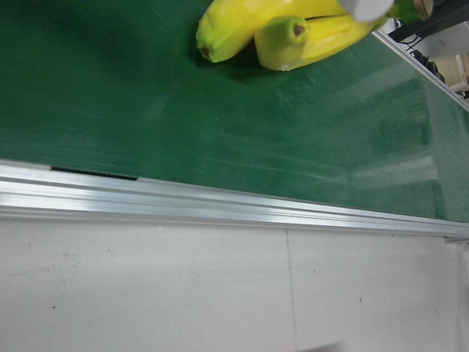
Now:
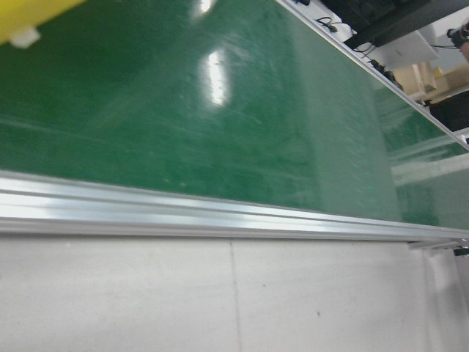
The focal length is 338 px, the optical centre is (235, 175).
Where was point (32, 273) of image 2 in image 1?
[133, 252]
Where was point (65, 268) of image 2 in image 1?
[158, 249]
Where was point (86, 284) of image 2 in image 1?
[174, 265]
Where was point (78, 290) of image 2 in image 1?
[168, 269]
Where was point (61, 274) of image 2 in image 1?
[155, 255]
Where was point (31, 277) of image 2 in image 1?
[132, 256]
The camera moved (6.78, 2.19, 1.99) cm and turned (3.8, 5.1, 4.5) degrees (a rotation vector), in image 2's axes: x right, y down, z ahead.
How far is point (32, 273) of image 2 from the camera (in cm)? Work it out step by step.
Match in image 1: (133, 252)
Lens distortion: small
Corrected for the turn = (133, 252) rotated by (-3.8, -5.1, -4.5) degrees = (105, 288)
Shift in x = 105 - 32 = 73 px
Pixels from centre = 105 - 235 = -130 px
Depth = (focal length × move right - pixels from centre × move ahead) / shift = (338 × 6.78 - (-130) × 1.99) / 73 = (2291.64 - (-258.7)) / 73 = 2550.34 / 73 = 34.9 cm
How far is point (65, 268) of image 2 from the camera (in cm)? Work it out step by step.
Match in image 1: (158, 249)
Lens distortion: small
Corrected for the turn = (158, 249) rotated by (-3.8, -5.1, -4.5) degrees = (131, 282)
Shift in x = 131 - 65 = 66 px
Pixels from centre = 131 - 235 = -104 px
Depth = (focal length × move right - pixels from centre × move ahead) / shift = (338 × 6.78 - (-104) × 1.99) / 66 = (2291.64 - (-206.96)) / 66 = 2498.6 / 66 = 37.9 cm
